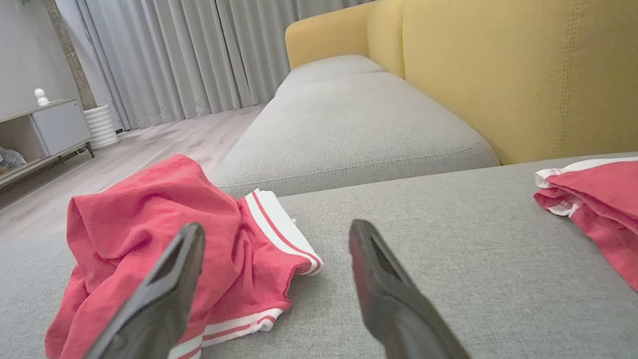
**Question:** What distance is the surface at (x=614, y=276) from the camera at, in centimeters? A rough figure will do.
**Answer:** 26

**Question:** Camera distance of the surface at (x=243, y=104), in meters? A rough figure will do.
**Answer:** 3.76

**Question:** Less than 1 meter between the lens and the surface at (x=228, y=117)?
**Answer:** No.

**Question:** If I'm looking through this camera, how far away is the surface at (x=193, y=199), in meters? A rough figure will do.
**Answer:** 0.28

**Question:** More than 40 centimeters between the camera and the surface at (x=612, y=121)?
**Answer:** Yes.

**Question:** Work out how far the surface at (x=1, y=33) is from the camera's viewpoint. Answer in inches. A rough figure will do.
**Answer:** 98

